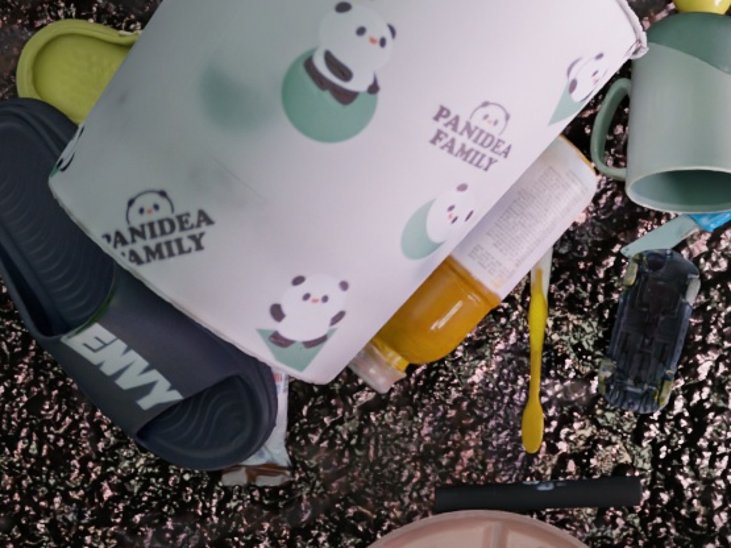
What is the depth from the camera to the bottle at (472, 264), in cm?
73.9
